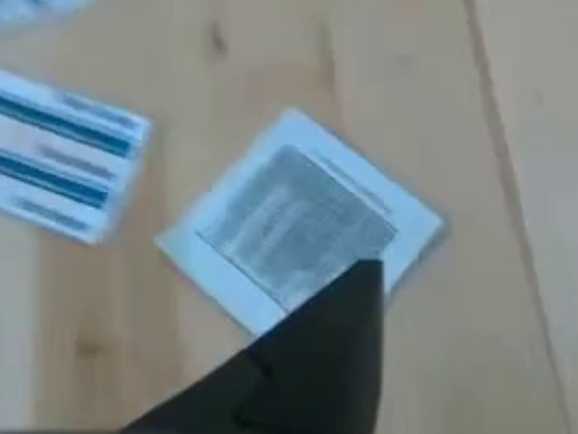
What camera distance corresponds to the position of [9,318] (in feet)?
0.655

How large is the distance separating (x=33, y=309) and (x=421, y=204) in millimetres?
104

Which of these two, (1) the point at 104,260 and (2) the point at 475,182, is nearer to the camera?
(2) the point at 475,182

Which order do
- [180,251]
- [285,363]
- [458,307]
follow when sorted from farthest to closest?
[180,251] → [458,307] → [285,363]

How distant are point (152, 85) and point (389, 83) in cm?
6.8

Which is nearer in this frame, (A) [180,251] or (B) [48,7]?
(A) [180,251]

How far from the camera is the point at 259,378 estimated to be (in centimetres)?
7.1

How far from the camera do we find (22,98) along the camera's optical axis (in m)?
0.214

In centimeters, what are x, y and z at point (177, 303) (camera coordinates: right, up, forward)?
(-2.7, -2.2, 18.9)

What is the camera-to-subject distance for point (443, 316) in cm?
17.1

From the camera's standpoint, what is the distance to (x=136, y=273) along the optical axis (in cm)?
19.4

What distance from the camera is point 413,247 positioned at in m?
0.176

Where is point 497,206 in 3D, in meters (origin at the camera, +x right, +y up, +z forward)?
(0.053, 0.003, 0.173)

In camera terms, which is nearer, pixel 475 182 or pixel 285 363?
pixel 285 363

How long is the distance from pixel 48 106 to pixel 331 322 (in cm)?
15.2

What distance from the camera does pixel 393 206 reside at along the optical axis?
180mm

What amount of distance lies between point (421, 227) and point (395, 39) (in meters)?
0.054

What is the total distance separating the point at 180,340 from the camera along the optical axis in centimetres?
18.7

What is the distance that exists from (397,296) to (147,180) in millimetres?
75

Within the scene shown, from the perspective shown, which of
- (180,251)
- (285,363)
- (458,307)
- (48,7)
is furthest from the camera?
(48,7)

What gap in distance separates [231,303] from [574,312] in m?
0.085

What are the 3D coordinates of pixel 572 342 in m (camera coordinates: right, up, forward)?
(0.068, -0.030, 0.162)

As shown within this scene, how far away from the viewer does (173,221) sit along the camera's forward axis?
0.195 metres
